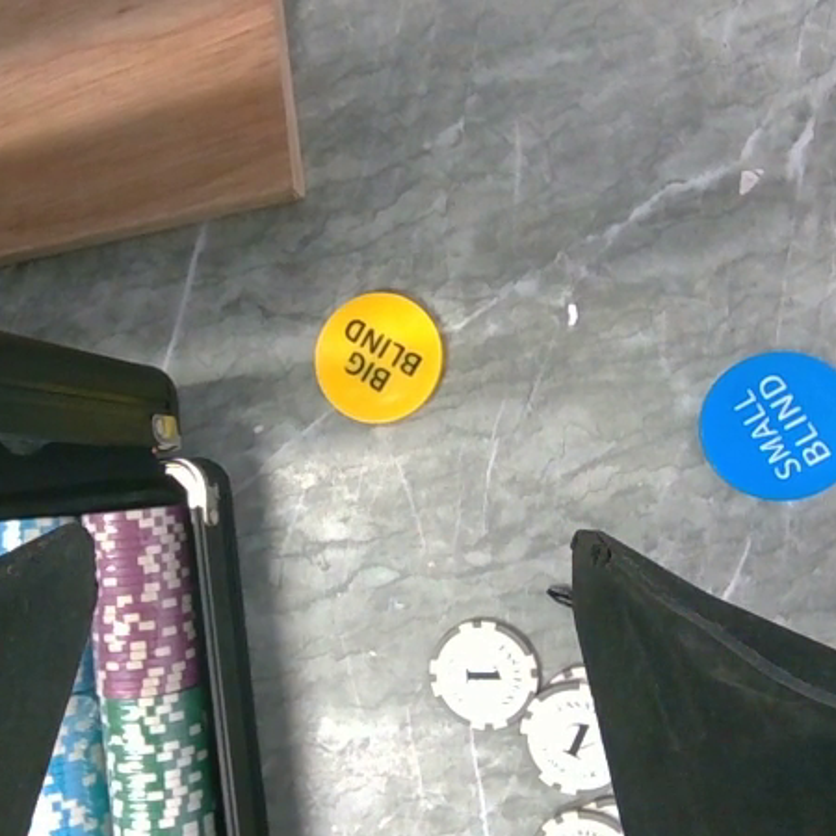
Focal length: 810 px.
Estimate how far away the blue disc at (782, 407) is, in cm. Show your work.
Physical size ≈ 5.0 cm
Edge pixels: (782, 352), (782, 500)
Size in pixels = 500 − 352 = 148 px
Depth = focal length × physical size ÷ size in pixels = 810 × 5.0 ÷ 148 = 27.4 cm
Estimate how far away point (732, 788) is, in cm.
8.3
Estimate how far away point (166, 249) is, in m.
0.342
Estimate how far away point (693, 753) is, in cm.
9.2
